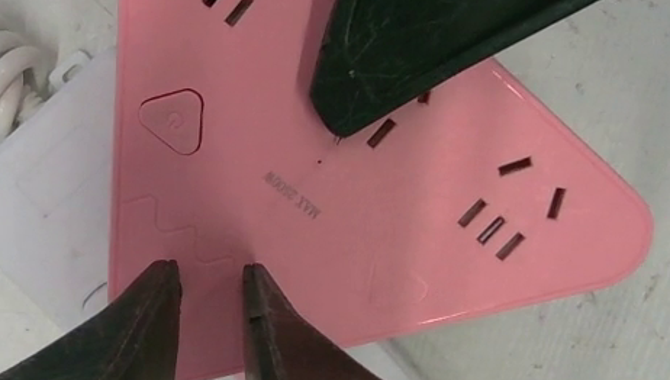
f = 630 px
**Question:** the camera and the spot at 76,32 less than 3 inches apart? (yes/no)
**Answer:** No

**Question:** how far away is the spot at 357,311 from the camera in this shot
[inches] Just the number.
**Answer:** 6.0

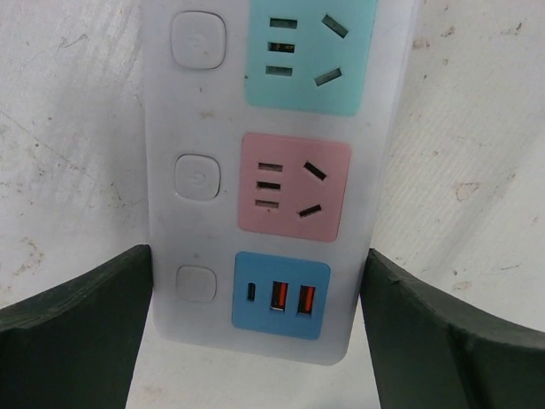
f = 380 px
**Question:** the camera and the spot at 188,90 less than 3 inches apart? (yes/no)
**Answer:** No

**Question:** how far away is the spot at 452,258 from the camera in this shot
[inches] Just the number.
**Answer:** 8.1

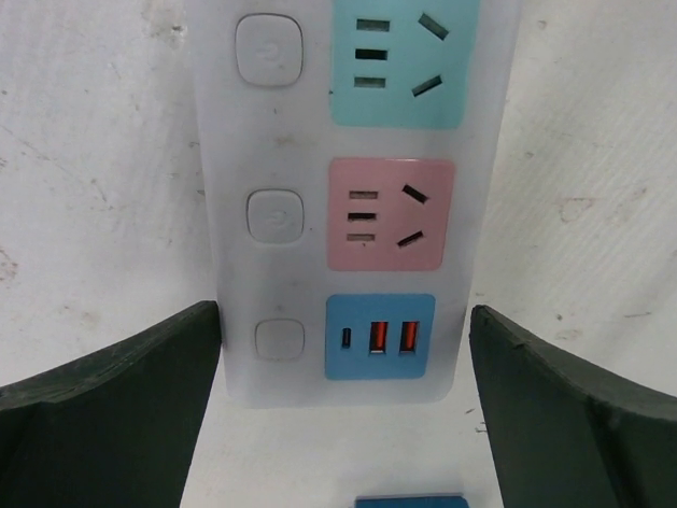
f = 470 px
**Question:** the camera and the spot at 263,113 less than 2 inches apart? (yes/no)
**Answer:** No

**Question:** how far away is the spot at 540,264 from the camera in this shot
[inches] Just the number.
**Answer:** 6.9

